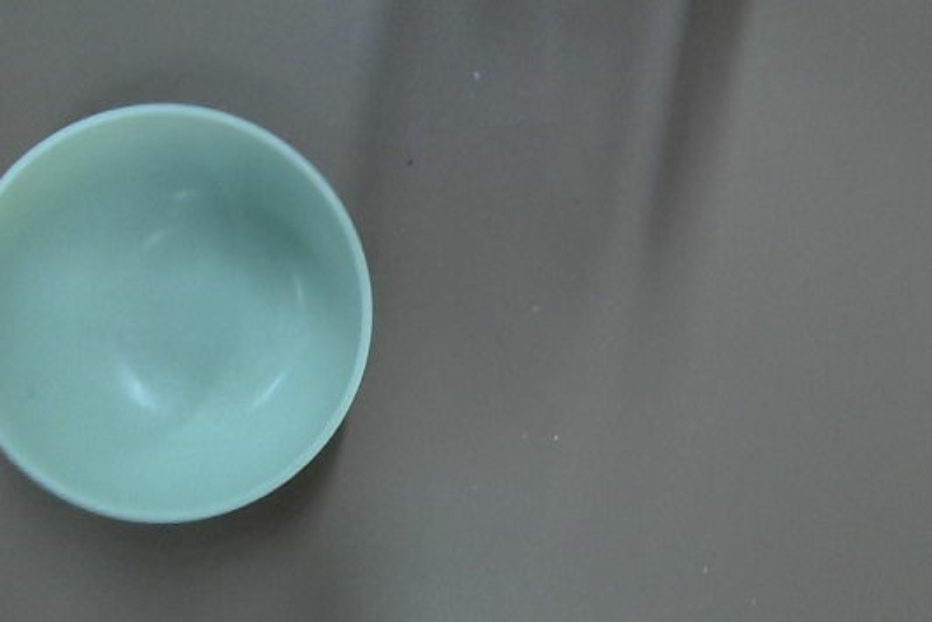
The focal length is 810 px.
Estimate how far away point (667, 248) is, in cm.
33.3
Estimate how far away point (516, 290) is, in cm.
32.9
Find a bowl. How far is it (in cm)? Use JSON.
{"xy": [162, 301], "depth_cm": 31.5}
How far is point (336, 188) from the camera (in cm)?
32.5
